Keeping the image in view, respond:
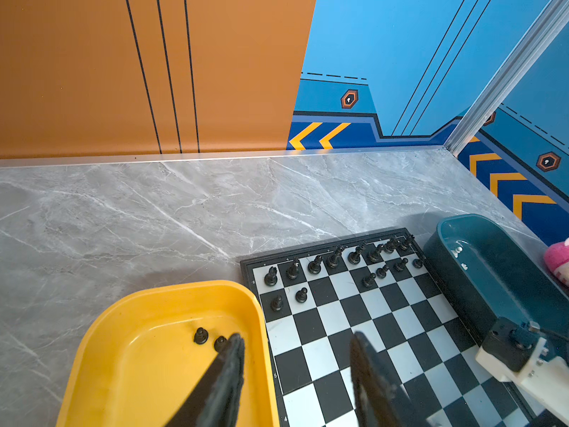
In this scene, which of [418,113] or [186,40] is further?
[418,113]

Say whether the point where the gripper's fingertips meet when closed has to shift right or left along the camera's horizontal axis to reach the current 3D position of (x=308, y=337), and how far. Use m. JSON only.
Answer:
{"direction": "right", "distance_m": 0.026}

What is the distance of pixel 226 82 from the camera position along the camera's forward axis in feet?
1.46

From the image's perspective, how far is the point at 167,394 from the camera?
25.9 centimetres

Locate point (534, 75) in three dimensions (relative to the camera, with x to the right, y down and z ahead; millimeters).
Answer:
(644, -331, 574)

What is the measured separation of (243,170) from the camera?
49.4cm

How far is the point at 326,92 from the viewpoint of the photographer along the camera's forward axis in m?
0.52

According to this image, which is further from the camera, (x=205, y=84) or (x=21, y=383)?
(x=205, y=84)

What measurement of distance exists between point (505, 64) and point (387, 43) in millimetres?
402

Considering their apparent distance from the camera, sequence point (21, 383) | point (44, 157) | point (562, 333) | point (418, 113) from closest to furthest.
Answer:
point (21, 383)
point (562, 333)
point (44, 157)
point (418, 113)

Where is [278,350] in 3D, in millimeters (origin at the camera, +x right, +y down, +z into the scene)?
(-7, 151, 286)

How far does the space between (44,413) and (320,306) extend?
0.29m

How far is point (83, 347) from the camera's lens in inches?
8.67

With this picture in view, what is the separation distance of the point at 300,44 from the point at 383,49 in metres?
0.19

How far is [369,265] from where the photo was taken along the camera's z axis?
1.255ft

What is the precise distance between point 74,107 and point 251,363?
1.516ft

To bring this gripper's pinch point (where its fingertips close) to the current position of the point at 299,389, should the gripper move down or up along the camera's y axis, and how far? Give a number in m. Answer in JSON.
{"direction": "down", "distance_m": 0.132}

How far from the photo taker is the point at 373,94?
0.56 meters

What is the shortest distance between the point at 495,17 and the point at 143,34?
714 millimetres

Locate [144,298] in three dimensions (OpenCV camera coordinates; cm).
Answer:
(-14.5, 8.2, 25.9)

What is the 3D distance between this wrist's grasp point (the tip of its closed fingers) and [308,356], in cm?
22.3

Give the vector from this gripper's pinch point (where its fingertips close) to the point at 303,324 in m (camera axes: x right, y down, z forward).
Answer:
(0.020, 0.083, 0.214)

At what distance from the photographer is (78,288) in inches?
12.25

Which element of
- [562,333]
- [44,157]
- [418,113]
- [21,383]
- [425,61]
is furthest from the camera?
[418,113]

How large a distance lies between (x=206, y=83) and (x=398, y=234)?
0.44 metres

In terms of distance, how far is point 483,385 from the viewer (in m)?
0.30
